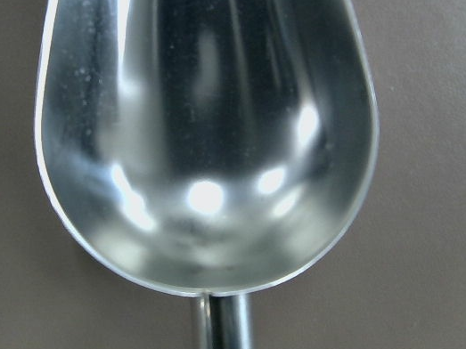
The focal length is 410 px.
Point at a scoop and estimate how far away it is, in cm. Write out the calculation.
Position in the image: (208, 129)
Endpoints: (38, 162), (373, 162)
Apparent size = 373 - 38 = 335 px
Real size ~ 11.7 cm
Distance from the camera = focal length * real size / apparent size = 410 * 11.7 / 335 = 14.3 cm
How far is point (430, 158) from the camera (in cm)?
16.3
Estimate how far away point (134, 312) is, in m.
0.166
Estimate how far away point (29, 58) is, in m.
0.156
